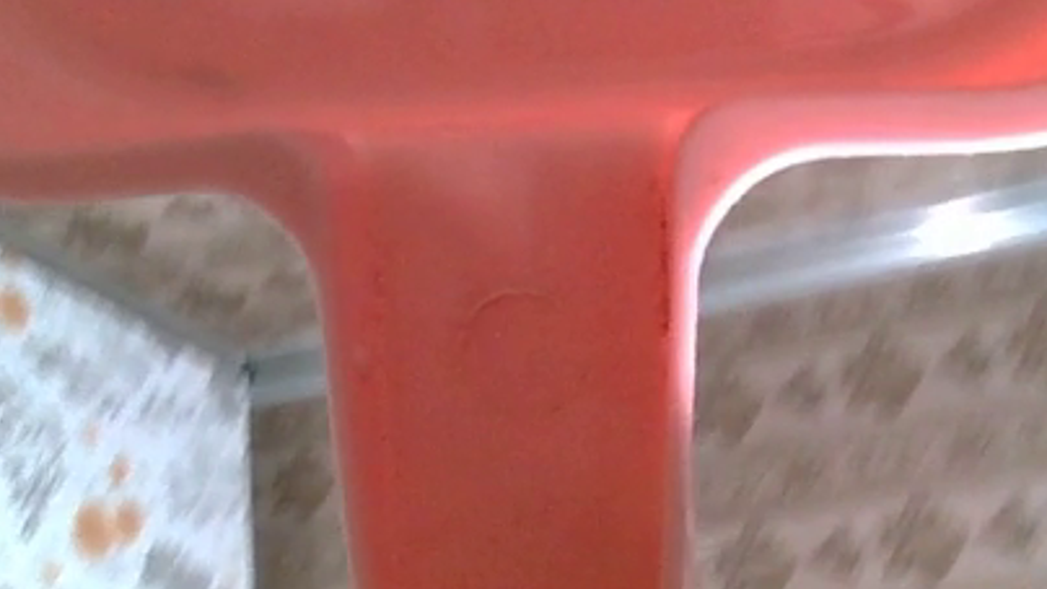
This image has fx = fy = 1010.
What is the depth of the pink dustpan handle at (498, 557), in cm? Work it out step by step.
True size ≈ 2.4 cm
Edge pixels: (354, 558), (686, 557)
Apparent size = √((686 − 354)² + (558 − 557)²) = 332 px
Distance from the camera = focal length × true size / apparent size = 1010 × 2.4 / 332 = 7.3 cm
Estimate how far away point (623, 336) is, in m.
0.068
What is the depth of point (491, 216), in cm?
6.6
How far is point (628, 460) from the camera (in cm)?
7.0
